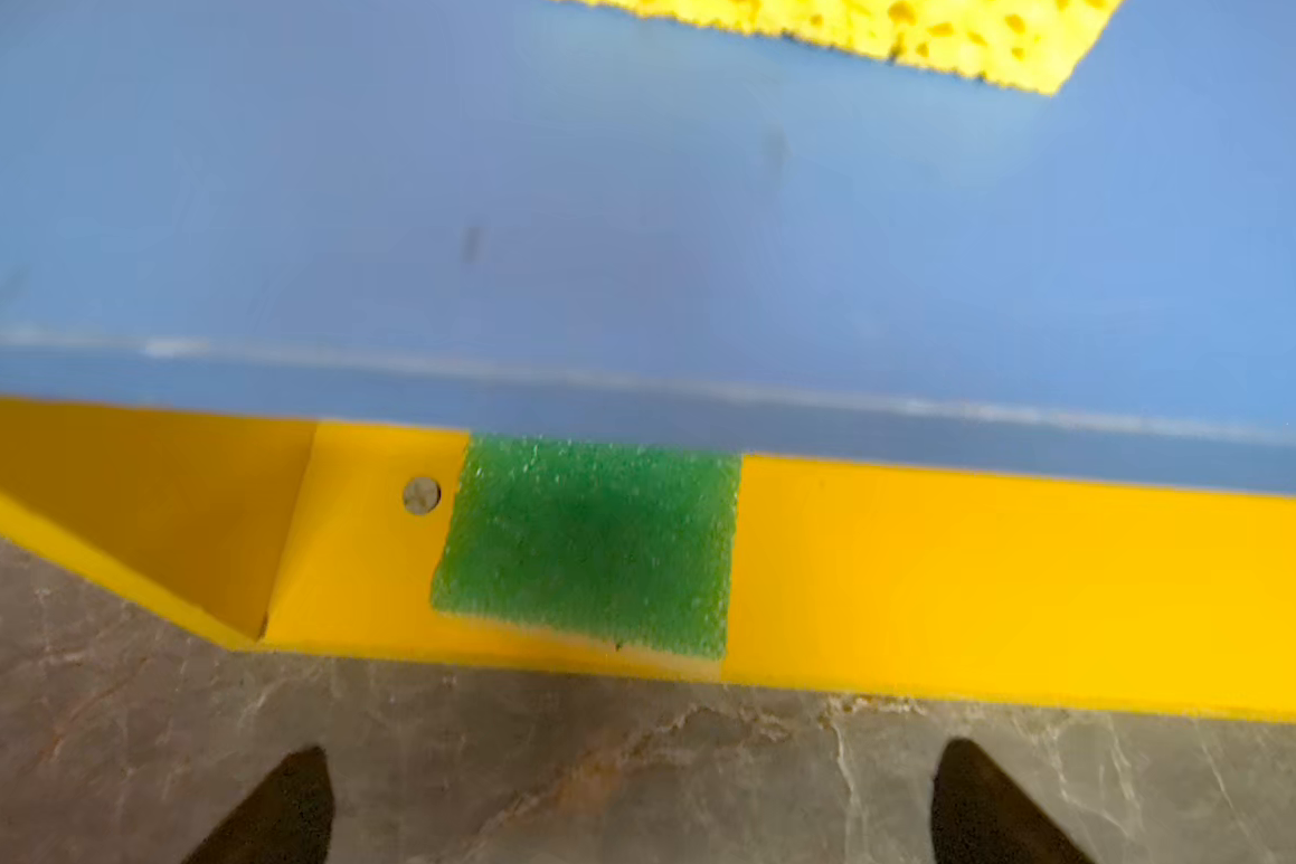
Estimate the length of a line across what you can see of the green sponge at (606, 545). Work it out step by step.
True size ≈ 6.5 cm
Edge pixels: (449, 530), (731, 558)
Apparent size = √((731 - 449)² + (558 - 530)²) = 283 px
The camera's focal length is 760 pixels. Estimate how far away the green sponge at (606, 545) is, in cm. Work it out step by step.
Distance = focal length × true size / apparent size = 760 × 6.5 / 283 = 17.5 cm
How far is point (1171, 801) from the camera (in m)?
0.185
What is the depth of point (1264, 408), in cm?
6.9
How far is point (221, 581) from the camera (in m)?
0.159
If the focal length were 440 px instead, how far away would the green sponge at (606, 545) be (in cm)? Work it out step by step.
Distance = focal length × true size / apparent size = 440 × 6.5 / 283 = 10.1 cm
